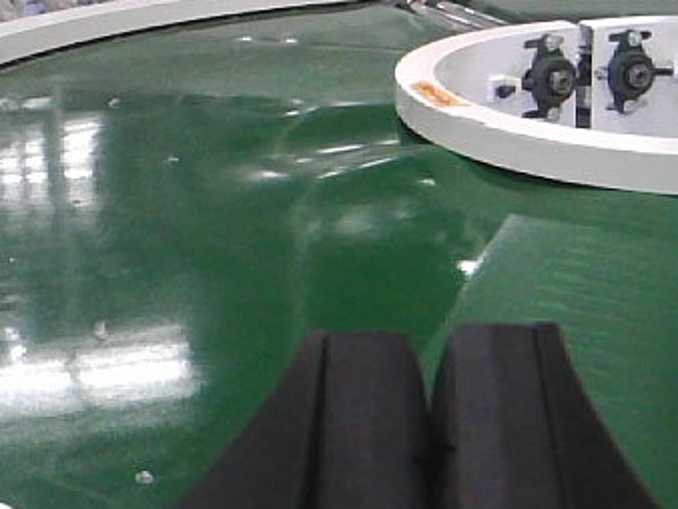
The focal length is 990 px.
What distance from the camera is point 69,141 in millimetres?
873

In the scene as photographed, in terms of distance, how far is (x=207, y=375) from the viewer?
0.495 m

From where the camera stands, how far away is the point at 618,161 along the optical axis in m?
0.688

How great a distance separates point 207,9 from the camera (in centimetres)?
142.0

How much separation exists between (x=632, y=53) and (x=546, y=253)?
2.002 feet

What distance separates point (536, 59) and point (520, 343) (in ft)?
3.400

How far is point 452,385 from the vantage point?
0.351 feet

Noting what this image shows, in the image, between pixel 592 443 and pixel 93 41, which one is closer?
pixel 592 443

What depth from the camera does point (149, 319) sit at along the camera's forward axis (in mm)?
554

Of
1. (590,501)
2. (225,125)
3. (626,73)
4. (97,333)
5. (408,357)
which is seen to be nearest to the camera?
(590,501)

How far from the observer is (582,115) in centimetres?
116.6

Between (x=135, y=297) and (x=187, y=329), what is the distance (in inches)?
2.19

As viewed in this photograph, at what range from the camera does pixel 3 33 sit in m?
1.169

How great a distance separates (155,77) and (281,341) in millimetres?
644

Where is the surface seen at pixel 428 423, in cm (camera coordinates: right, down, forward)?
(0.9, 1.7, 10.5)

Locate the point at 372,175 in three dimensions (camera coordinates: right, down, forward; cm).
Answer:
(2.6, -6.1, 76.3)

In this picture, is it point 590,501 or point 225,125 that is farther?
point 225,125

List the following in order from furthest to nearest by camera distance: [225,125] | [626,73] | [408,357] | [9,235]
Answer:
[626,73] → [225,125] → [9,235] → [408,357]

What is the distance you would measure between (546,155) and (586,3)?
2.877 feet

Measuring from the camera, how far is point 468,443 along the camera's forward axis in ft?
0.320

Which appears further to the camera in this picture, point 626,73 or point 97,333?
point 626,73

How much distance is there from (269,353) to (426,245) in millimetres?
161

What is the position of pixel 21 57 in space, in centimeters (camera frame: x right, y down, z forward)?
(-36.7, -23.1, 118.0)
